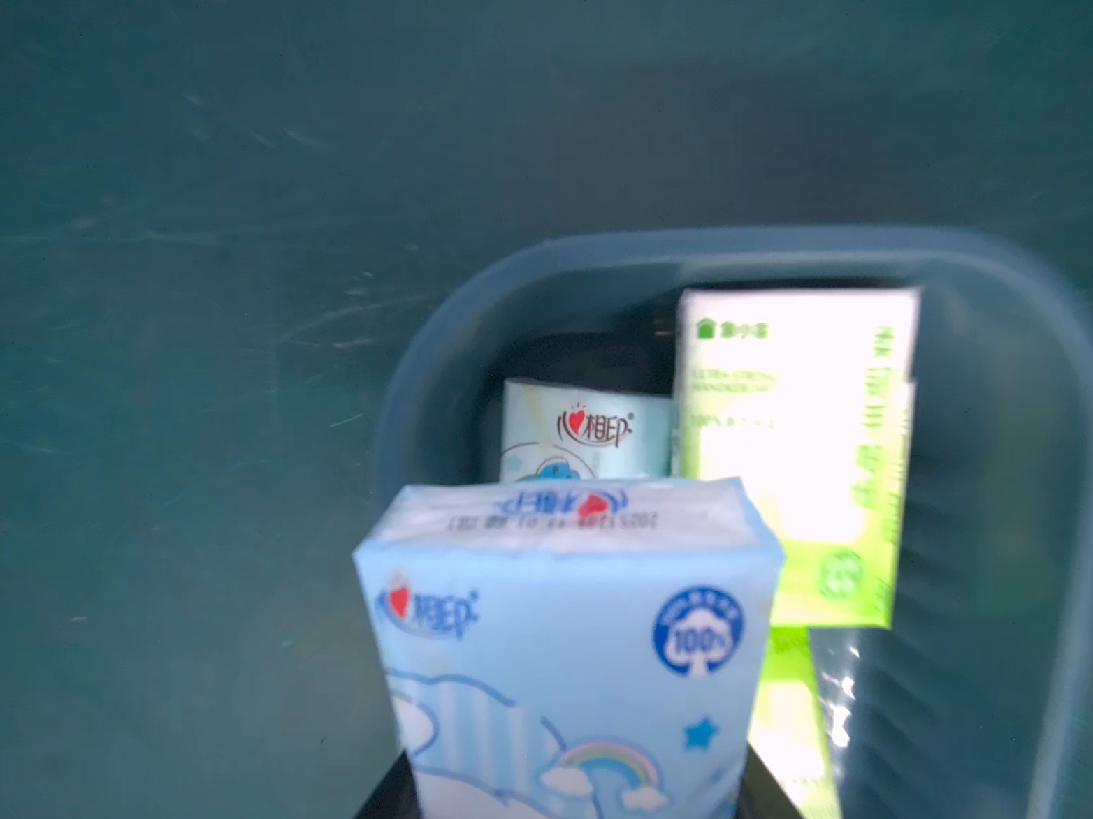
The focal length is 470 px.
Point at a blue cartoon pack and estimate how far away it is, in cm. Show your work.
Location: (532, 748)
Edges: (381, 658), (762, 658)
Apparent span = 762 − 381 = 381 px
Actual span ≈ 4.8 cm
Depth = focal length × actual span / apparent span = 470 × 4.8 / 381 = 5.9 cm
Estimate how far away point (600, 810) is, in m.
0.06
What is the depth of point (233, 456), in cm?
16.6
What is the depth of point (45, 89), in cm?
14.5
